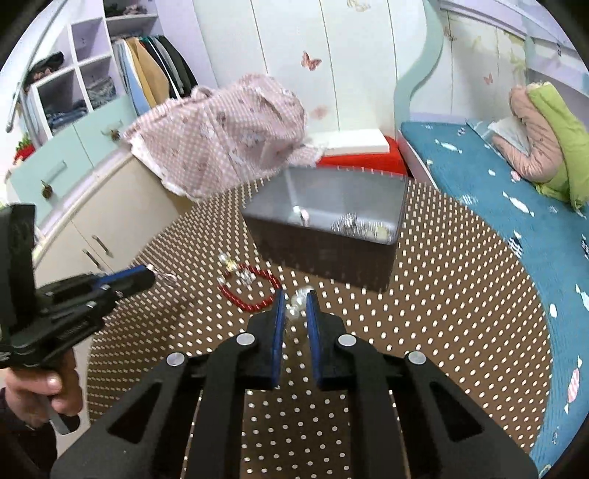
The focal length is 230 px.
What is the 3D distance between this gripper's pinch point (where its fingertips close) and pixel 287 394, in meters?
0.085

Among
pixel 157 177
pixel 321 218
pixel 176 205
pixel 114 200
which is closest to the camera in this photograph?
pixel 321 218

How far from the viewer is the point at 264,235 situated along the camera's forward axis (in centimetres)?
21.7

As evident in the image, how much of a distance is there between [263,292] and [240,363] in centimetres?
15.9

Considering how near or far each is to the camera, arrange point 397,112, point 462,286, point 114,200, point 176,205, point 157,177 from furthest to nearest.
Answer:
point 397,112 > point 176,205 > point 157,177 > point 114,200 > point 462,286

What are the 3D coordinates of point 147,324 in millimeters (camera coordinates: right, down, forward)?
(-174, 100, 215)

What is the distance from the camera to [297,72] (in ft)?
3.631

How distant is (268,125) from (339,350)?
3.389 feet

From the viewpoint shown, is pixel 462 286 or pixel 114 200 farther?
pixel 114 200

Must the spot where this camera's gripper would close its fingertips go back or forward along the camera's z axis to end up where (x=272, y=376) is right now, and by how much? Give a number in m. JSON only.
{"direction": "back", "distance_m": 0.067}

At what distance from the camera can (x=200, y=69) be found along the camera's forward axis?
1.050m

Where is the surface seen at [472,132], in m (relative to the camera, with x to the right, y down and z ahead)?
(1.144, -0.694, 1.000)

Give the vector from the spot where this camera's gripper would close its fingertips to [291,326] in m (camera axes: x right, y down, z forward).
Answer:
(-0.003, 0.039, 0.062)

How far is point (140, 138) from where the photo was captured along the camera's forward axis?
778 mm

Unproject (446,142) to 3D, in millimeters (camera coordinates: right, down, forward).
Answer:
(819, -523, 937)

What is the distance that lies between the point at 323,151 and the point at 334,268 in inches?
43.55

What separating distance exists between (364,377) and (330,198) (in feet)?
0.746

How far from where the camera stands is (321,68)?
3.504 ft

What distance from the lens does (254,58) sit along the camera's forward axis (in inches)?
41.21

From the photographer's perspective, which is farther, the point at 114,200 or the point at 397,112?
the point at 397,112

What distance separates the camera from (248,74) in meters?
1.073

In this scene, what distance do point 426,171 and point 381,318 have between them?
92.0 cm

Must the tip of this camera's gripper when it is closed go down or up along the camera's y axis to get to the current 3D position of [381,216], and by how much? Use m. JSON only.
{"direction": "up", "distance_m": 0.064}

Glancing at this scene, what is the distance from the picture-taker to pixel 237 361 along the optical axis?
0.065 metres

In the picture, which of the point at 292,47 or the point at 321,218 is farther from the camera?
the point at 292,47

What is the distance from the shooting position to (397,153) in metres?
1.108

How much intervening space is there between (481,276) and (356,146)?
1109 millimetres
